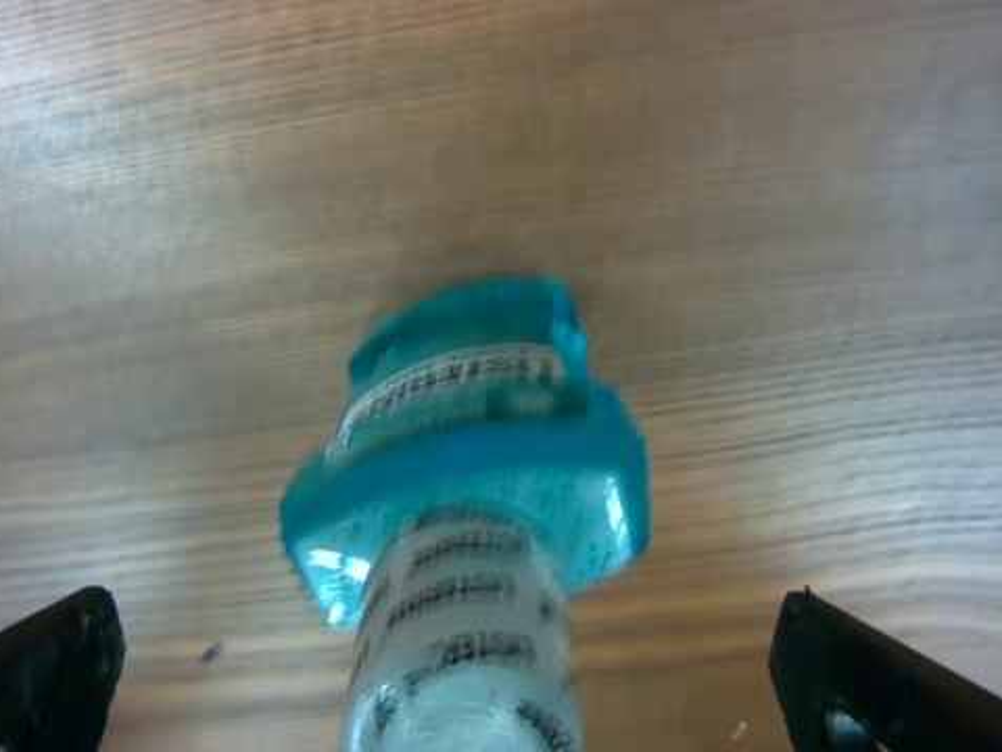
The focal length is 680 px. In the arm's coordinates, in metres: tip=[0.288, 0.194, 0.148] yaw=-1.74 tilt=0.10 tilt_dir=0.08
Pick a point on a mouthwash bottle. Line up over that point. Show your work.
Mouthwash bottle: at (464, 508)
Spot straight below the gripper: (449, 536)
Gap right in the picture ~ 0.003 m
Gap up in the picture ~ 0.001 m
Picture right, in the arm's axes = (cos(yaw), sin(yaw)) = (cos(-1.74), sin(-1.74)) = (-0.168, -0.986)
Picture up, in the arm's axes = (-sin(yaw), cos(yaw)) = (0.986, -0.168)
Move = gap right * picture right + gap up * picture up = 0.003 * (-0.168, -0.986) + 0.001 * (0.986, -0.168) = (0.000, -0.003) m
New position = tip + move = (0.288, 0.194) + (0.000, -0.003) = (0.288, 0.191) m
Distance to move = sqrt(0.000**2 + (-0.003)**2) = 0.003 m
Lined up to begin with (within 0.02 m)? 0.003 < 0.02, so yes
